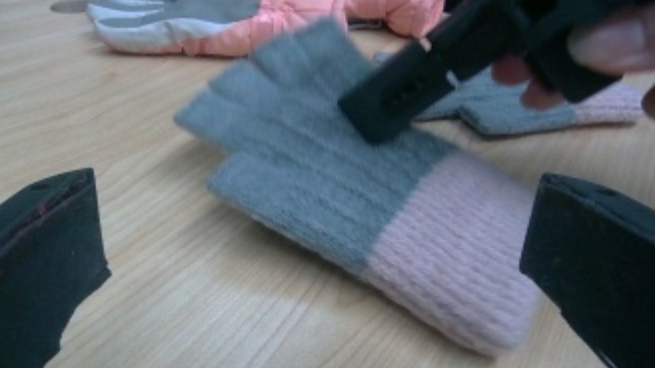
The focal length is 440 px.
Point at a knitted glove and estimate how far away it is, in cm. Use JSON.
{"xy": [402, 209], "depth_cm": 16.6}
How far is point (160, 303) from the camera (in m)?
0.153
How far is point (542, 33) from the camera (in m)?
0.124
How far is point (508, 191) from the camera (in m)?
0.181
